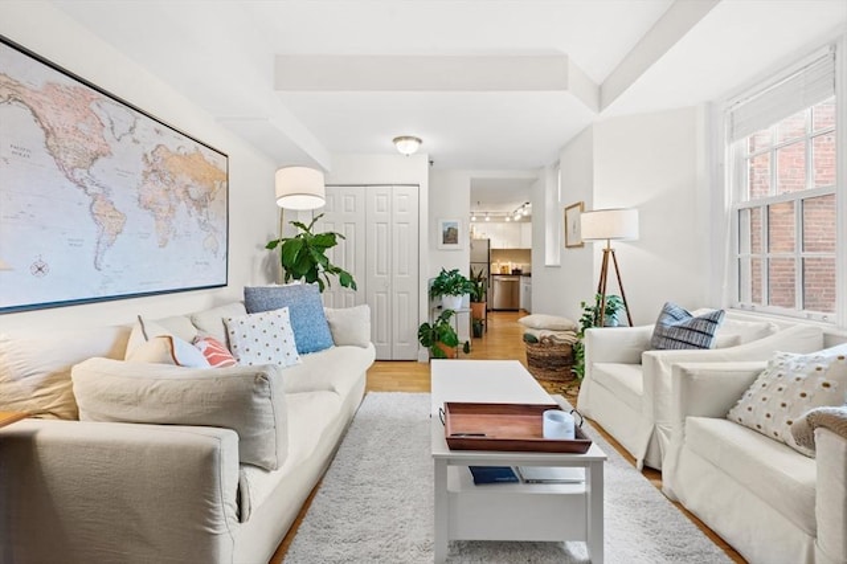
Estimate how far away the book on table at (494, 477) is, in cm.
159.4
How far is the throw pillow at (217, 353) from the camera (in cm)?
199.1
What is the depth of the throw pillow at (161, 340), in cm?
151.2
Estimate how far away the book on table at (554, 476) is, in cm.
161.5
